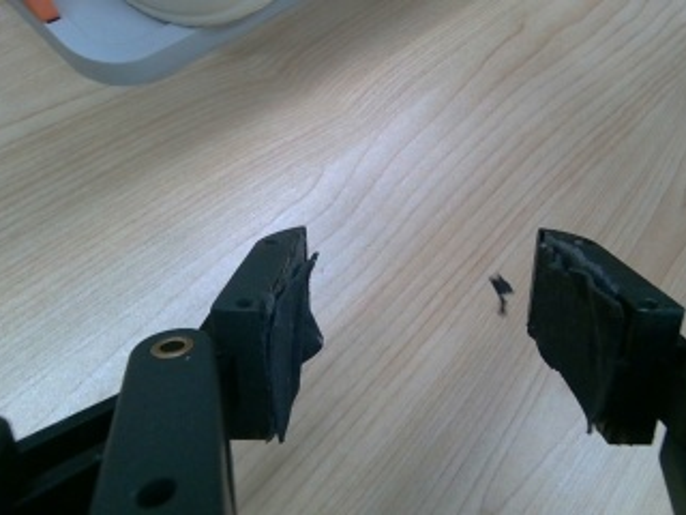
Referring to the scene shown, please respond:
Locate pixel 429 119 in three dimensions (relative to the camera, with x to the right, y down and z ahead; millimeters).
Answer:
(40, -64, 211)

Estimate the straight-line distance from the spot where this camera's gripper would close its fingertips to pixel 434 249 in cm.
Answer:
7.8

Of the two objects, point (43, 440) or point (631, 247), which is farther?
point (631, 247)

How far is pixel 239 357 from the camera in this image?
2.97 inches

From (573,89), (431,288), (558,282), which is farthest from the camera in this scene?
(573,89)

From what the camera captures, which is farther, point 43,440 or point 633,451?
point 633,451

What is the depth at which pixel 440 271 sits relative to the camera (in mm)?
183

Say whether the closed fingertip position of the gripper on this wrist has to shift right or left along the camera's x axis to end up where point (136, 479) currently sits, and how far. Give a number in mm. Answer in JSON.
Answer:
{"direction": "left", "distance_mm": 40}

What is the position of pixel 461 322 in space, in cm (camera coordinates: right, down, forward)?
(4.6, 2.5, 17.7)

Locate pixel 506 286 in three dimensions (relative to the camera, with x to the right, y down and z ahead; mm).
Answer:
(68, 12, 187)

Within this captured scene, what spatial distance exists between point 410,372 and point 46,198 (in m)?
0.140

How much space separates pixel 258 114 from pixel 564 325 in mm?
150

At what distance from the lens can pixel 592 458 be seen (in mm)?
167

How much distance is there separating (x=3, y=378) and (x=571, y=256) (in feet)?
0.522

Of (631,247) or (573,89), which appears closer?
(631,247)

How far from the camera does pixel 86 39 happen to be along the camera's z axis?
0.589ft

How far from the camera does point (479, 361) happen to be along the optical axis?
0.172 metres

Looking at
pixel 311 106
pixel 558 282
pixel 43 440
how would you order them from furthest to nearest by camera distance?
1. pixel 311 106
2. pixel 558 282
3. pixel 43 440

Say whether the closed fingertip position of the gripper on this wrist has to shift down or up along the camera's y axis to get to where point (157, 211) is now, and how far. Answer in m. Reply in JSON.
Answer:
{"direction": "up", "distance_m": 0.023}

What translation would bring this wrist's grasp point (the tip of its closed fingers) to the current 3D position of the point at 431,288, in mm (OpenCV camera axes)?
(17, 6, 68)

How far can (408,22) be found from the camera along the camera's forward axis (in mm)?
233

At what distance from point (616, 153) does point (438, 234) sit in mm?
117

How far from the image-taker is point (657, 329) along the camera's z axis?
0.068m

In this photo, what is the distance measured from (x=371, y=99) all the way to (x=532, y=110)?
0.084 m

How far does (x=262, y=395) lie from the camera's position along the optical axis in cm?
7.7

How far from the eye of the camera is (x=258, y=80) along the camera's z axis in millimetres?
201

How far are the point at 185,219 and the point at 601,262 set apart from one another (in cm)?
13.8
